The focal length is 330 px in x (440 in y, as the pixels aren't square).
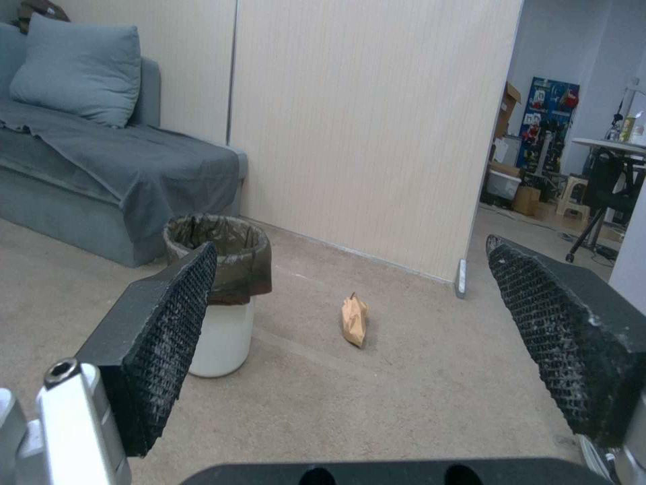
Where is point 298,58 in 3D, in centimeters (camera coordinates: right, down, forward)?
(-12.3, -65.1, 153.2)

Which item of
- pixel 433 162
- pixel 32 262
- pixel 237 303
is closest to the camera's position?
pixel 237 303

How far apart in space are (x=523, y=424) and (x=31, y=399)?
1105 mm

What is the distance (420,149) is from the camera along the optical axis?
1.463 m

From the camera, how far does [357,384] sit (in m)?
0.853

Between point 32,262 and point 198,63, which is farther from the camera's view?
point 198,63

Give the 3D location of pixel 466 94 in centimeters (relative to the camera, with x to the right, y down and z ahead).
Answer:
(57.6, -46.0, 133.6)

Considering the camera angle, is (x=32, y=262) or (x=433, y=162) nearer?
(x=32, y=262)

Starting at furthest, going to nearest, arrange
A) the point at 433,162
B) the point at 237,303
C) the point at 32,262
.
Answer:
the point at 433,162, the point at 32,262, the point at 237,303

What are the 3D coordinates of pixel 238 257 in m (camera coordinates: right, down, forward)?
(-0.190, 0.020, 0.728)

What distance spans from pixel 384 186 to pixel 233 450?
3.786ft

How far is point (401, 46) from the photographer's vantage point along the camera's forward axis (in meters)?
1.375

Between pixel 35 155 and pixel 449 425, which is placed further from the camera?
pixel 35 155

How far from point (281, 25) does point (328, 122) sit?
393mm

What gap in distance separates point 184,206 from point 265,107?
607 millimetres

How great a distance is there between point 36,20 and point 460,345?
2.304 meters

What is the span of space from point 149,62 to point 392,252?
1.482 meters

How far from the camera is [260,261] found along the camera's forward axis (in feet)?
2.557

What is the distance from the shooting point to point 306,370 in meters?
0.863

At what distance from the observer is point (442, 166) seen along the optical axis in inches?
57.06

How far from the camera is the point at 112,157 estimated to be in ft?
3.556

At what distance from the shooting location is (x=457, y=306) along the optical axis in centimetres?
137.7

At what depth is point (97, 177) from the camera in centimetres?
107.4
